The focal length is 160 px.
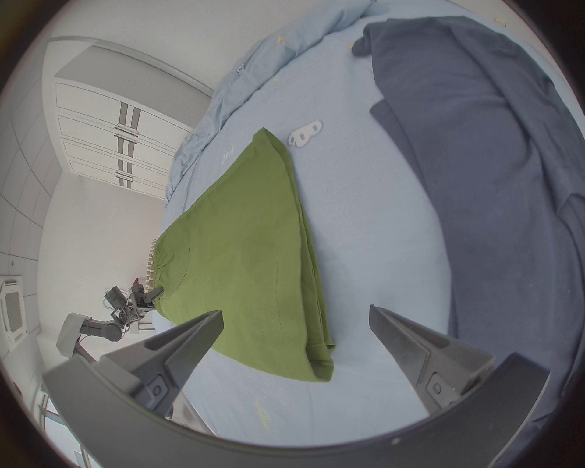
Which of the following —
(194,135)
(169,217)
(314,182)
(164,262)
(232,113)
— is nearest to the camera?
(314,182)

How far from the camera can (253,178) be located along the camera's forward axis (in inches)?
7.80

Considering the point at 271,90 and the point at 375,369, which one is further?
the point at 271,90

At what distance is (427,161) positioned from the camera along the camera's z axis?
8.3 centimetres

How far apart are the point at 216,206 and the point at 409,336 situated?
28.8cm

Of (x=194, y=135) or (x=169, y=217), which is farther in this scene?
(x=169, y=217)

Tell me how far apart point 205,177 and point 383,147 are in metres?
0.449

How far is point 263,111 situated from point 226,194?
0.655 feet

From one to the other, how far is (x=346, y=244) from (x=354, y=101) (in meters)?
0.160

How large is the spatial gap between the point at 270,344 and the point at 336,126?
0.691ft

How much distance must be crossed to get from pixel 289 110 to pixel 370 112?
5.63 inches

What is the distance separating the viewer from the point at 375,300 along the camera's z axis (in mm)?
95

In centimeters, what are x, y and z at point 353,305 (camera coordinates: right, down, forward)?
(4.4, 5.1, 10.3)

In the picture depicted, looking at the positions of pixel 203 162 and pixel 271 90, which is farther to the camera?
pixel 203 162

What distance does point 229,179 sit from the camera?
0.227 metres

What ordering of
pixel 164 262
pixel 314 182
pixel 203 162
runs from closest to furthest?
pixel 314 182 → pixel 164 262 → pixel 203 162

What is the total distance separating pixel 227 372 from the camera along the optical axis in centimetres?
17.9

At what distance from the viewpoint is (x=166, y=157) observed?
3.948ft

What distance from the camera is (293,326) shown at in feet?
0.316

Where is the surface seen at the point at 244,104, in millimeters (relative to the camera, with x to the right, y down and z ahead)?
(-144, -396, 383)

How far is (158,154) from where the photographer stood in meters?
1.148

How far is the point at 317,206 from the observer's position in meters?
0.143

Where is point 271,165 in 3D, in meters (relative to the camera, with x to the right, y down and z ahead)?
(-0.024, -0.082, 0.178)
